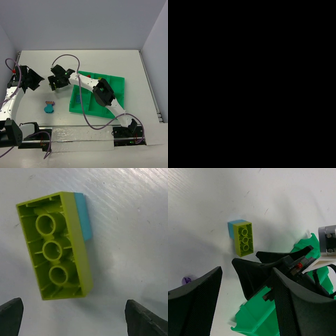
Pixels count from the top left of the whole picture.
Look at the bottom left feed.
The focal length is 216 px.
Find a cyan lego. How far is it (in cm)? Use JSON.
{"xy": [84, 220], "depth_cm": 15.1}
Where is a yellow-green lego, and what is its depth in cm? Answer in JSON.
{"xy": [57, 259], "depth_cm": 13.1}
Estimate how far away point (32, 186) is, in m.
0.165
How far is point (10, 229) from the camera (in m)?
0.183
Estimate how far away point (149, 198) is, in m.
0.142
